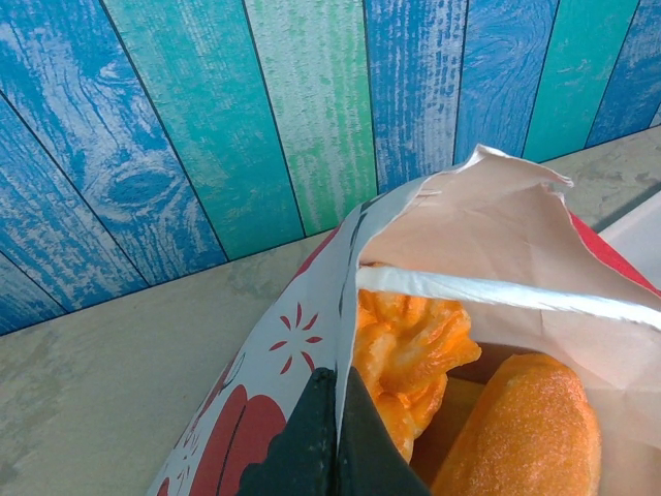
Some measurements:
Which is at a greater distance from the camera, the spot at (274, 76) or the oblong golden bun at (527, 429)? The spot at (274, 76), it's more distant.
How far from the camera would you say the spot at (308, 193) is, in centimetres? I'd estimate 44.2 centimetres.
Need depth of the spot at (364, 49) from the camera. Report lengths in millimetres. I'd estimate 352 millimetres.
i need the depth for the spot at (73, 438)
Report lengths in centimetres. The depth is 34.4 centimetres.
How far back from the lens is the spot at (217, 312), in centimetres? Around 41.1 centimetres.
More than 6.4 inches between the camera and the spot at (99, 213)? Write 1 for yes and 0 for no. 1
